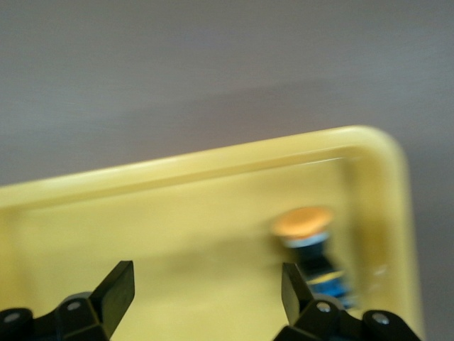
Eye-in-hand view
What's the forward offset of the orange-yellow cap at pixel [303, 223] from the fingertips along the tool axis? No need to be exact.
Still 39 millimeters.
Please report the left/right offset of the orange-yellow cap at pixel [303, 223] from the gripper. No need to be exact.
It's 66 millimeters to the right.
Q: fingertip offset to the yellow tray at pixel [191, 217] in gripper frame? No need to be exact.
19 millimeters to the left, 15 millimeters up and 64 millimeters forward in the hand's frame.
The orange-yellow cap at pixel [303, 223]: how far above or below the gripper axis, as the wrist camera sees it? No need to be exact.
Just 17 millimeters up.
